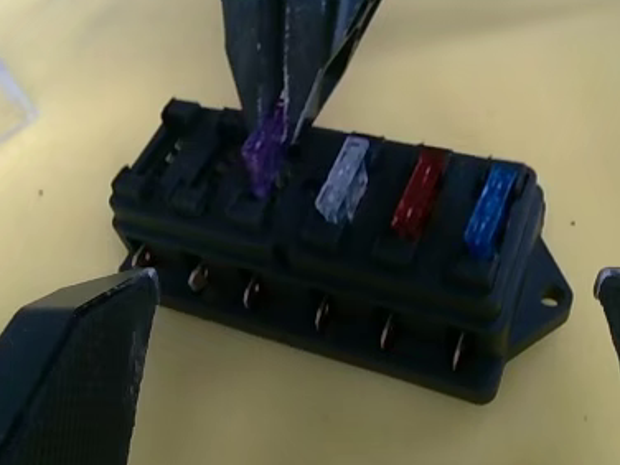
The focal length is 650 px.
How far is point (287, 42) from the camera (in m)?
0.125
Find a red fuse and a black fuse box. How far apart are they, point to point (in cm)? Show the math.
Red fuse: pixel (413, 210), depth ≈ 13.1 cm
Black fuse box: pixel (432, 317), depth ≈ 13.0 cm
Offset in the image plane ≈ 2.2 cm
Depth offset = 13.1 - 13.0 = 0.1 cm
Distance = √(offset in the image plane² + depth offset²) = √(2.2² + 0.1²) = 2.2 cm
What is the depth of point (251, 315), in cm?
15.2
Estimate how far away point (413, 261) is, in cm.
12.8
